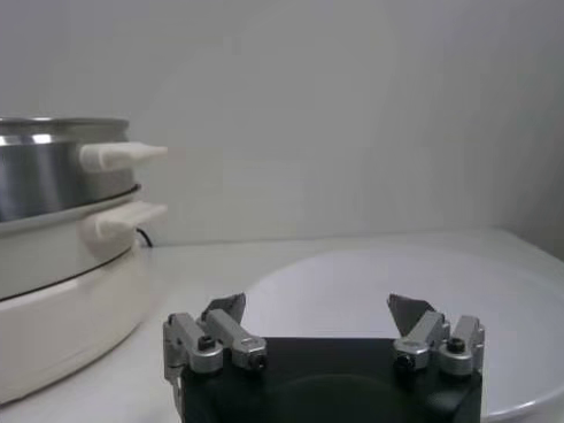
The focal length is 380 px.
what depth is pixel 492,108 at about 61.3cm
Give the depth of pixel 462,154 relative to the camera. about 63.6cm
Estimate the true distance between pixel 462,154 and pixel 378,161. about 14.5cm
